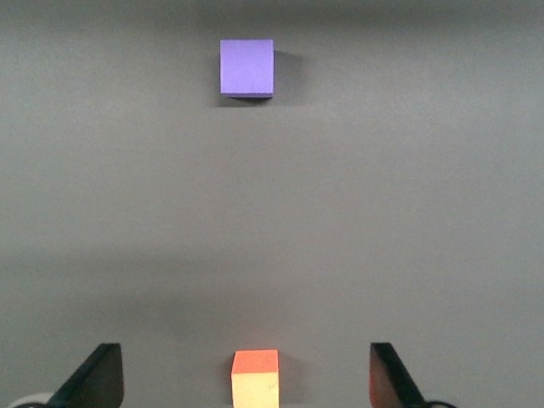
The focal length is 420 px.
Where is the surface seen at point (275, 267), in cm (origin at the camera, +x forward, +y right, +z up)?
(58.2, 0.4, -8.8)

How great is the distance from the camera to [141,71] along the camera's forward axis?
545 mm

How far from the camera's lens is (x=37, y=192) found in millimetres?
569

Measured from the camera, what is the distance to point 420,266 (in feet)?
1.905

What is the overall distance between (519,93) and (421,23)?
156 millimetres

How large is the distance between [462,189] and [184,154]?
37.3 cm

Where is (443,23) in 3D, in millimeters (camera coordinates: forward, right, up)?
(535, 216, 228)

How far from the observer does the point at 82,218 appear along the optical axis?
0.574m

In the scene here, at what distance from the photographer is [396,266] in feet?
1.906

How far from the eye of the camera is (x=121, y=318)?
1.949 ft

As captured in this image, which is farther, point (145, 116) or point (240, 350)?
point (240, 350)

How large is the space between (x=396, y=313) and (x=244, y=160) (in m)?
0.299

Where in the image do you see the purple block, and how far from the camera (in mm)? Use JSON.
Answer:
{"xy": [246, 67], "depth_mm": 489}

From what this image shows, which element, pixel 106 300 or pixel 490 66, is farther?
pixel 106 300

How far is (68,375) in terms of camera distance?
1.991ft

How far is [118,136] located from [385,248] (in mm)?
389

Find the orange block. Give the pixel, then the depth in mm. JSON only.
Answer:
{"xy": [255, 382], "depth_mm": 542}

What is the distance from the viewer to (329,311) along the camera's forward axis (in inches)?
23.26
